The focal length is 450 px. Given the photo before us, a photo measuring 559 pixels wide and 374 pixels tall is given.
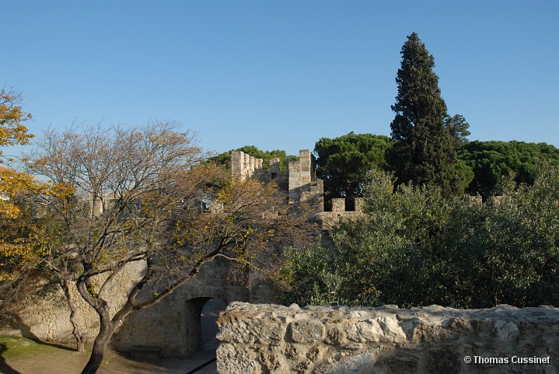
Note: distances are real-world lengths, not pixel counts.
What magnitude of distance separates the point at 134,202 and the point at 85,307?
424 centimetres

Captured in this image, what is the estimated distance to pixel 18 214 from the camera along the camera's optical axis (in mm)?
10875

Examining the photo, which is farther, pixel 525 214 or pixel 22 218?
pixel 22 218

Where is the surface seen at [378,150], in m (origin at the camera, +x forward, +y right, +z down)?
(27.64, 6.03, -2.23)

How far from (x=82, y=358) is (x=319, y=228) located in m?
7.56

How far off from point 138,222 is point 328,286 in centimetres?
585

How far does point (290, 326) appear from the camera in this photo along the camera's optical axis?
156 inches

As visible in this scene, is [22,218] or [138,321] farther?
[138,321]

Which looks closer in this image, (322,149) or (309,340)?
(309,340)

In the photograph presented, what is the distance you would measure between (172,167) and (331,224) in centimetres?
454

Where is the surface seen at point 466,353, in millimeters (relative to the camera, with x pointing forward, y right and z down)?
(3639, 1506, 1337)

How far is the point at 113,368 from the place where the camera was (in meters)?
12.3

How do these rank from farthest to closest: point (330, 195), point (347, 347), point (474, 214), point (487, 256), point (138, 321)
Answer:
1. point (330, 195)
2. point (138, 321)
3. point (474, 214)
4. point (487, 256)
5. point (347, 347)

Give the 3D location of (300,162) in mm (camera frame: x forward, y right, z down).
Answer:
(19047, 883, -1014)

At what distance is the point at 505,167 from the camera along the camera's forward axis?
27.6 meters

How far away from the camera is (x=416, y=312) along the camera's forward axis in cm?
411

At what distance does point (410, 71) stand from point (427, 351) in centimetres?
1642

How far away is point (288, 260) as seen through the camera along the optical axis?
966 centimetres

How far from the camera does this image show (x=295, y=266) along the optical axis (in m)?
9.36

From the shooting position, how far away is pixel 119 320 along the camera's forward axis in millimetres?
11625

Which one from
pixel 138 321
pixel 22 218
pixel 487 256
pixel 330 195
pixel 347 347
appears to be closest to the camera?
pixel 347 347

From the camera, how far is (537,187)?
923cm

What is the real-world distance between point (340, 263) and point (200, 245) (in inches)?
160
